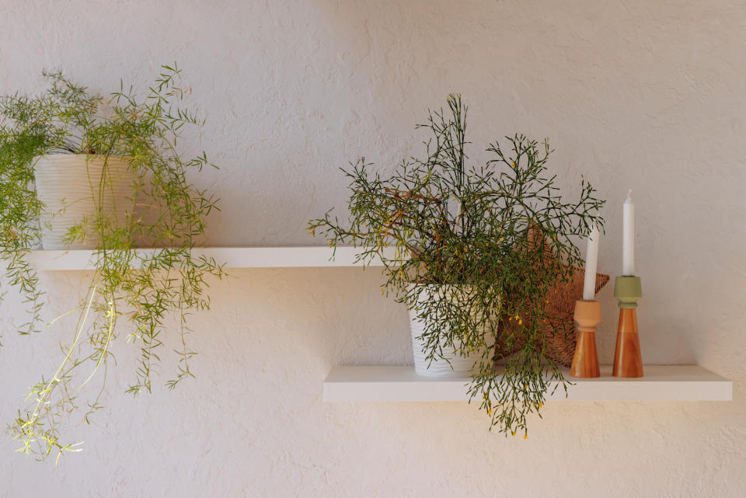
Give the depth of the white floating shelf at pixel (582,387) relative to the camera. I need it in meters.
It's roughly 2.010 m from the lens.

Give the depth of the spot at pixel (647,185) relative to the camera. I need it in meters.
It's roughly 2.201 m from the lens.

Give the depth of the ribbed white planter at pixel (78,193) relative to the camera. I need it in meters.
It's roughly 2.012 m from the lens.

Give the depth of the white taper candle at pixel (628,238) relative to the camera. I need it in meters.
It's roughly 2.031 m from the lens.

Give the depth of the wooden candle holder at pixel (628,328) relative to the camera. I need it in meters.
It's roughly 2.075 m from the lens.

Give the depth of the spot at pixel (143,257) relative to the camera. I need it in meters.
It's roughly 2.007 m from the lens.

